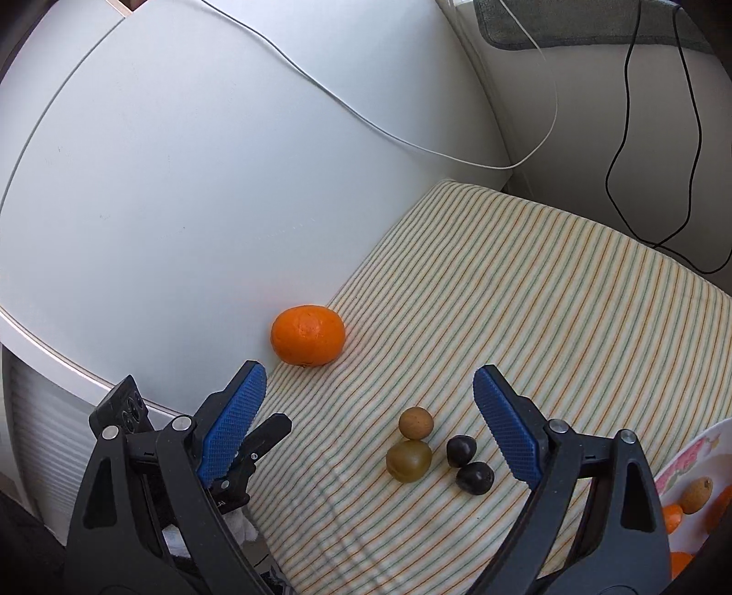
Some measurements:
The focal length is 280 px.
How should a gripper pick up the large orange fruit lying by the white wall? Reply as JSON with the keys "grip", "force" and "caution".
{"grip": "close both fingers around opposite sides of the fruit", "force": "gentle", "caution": "avoid squashing the soft fruit or bumping the wall beside it"}
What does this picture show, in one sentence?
A gripper with blue pads is open above a striped cloth holding several small round items and an orange fruit, with part of a dish of food at the right edge and cables in the background.
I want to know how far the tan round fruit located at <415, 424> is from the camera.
about 0.170 m
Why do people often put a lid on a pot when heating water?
A lid traps heat and steam, so the water boils sooner and less energy is wasted.
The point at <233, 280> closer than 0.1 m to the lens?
nope
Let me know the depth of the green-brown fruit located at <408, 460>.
about 0.154 m
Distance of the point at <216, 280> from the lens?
about 0.243 m
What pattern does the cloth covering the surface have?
The cloth has thin coloured stripes on a pale cream background.
